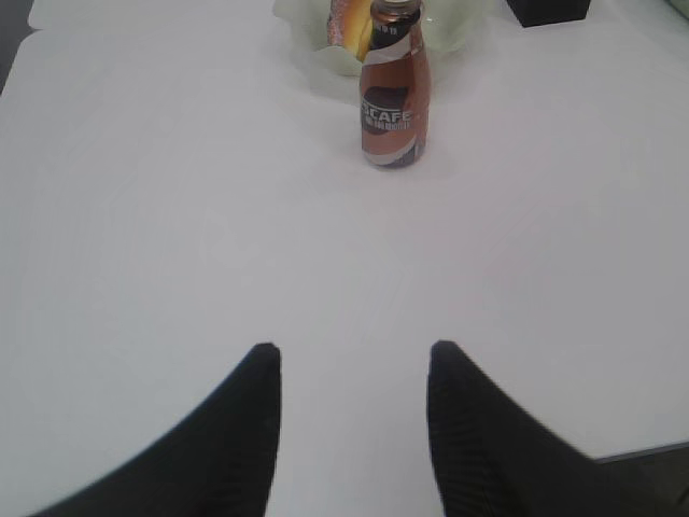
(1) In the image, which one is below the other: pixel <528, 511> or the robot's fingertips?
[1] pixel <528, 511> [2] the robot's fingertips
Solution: 1
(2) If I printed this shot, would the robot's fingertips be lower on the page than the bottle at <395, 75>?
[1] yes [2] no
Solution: 1
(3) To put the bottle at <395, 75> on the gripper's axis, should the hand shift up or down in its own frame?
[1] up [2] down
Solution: 1
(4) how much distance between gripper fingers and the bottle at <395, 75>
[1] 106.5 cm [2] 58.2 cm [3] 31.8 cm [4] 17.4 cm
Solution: 3
